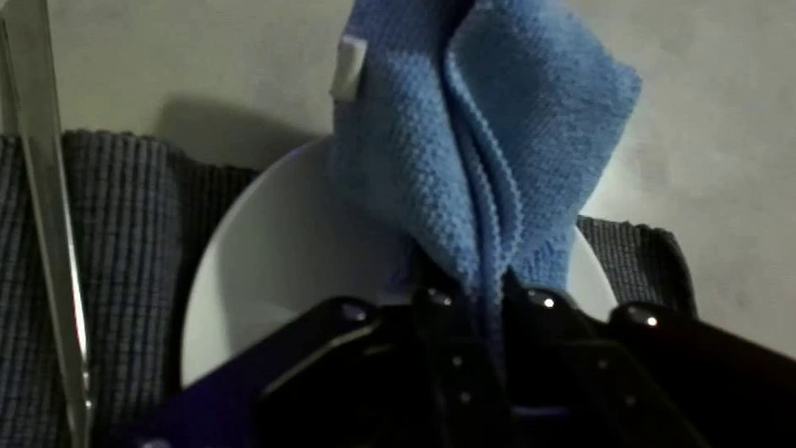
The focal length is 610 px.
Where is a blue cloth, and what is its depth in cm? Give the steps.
Position in the image: (484, 119)
Edges: (355, 0), (577, 218)
Span in pixels = sqrt((577 - 355)^2 + (218 - 0)^2) = 311 px
Actual span: about 7.9 cm
Distance = focal length * actual span / span in pixels = 610 * 7.9 / 311 = 15.5 cm
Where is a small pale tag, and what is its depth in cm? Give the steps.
Position in the image: (348, 67)
Edges: (342, 102), (353, 37)
Span in pixels = sqrt((353 - 342)^2 + (102 - 37)^2) = 66 px
Actual span: about 1.6 cm
Distance = focal length * actual span / span in pixels = 610 * 1.6 / 66 = 14.8 cm
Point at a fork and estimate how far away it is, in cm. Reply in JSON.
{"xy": [53, 236], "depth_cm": 15.0}
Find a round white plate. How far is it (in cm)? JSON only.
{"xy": [282, 236], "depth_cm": 17.2}
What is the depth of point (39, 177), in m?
0.15
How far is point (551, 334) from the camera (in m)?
0.11
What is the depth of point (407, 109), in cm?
13.9
